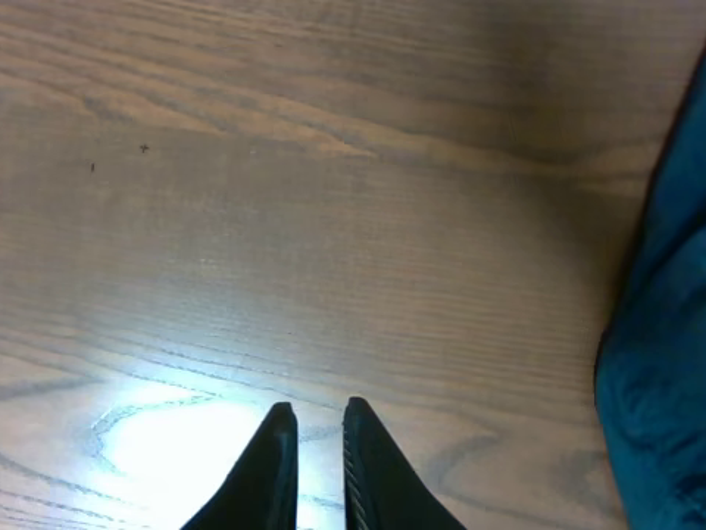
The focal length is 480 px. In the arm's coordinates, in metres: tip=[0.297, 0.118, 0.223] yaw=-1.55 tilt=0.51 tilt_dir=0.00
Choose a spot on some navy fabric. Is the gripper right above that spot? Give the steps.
Navy fabric: at (694, 362)
Where the gripper would land: (313, 341)
Gap right in the image: about 0.253 m
Gap up in the image: about -0.012 m
Image right, in the arm's axes = (cos(yaw), sin(yaw)) = (cos(-1.55), sin(-1.55)) = (0.021, -1.000)
Image up, in the arm's axes = (-sin(yaw), cos(yaw)) = (1.000, 0.021)
Move = gap right * image right + gap up * image up = 0.253 * (0.021, -1.000) + (-0.012) * (1.000, 0.021) = (-0.007, -0.253) m
New position = tip + move = (0.297, 0.118) + (-0.007, -0.253) = (0.290, -0.135) m
Distance to move = sqrt((-0.007)^2 + (-0.253)^2) = 0.253 m
Lined up (within 0.02 m)? 0.253 >= 0.02, so no
